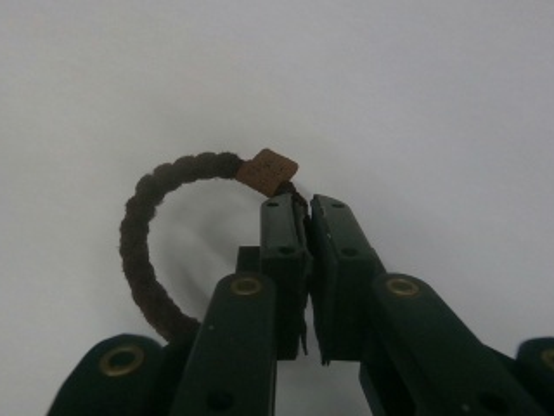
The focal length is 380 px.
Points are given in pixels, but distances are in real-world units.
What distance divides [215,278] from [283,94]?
0.299 ft

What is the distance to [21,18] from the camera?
0.612 ft

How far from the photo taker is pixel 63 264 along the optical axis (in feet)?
0.439

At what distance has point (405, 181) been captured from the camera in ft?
0.522

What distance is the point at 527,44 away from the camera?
0.201m

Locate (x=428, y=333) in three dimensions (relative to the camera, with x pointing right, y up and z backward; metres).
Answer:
(0.023, -0.019, -0.058)

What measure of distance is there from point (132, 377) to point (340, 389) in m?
0.089

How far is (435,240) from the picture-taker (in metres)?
0.148

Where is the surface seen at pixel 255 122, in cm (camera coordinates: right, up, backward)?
(-1.0, 3.8, -16.7)

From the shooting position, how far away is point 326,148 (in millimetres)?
164

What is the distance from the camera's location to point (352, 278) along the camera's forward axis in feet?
0.242

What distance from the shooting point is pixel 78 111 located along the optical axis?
163mm

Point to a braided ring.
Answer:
[144,260]

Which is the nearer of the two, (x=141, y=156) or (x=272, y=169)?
(x=272, y=169)

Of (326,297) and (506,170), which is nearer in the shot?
(326,297)

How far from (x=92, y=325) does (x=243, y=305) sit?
0.086m

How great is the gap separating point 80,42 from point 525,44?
0.229 m

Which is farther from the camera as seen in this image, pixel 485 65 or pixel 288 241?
pixel 485 65
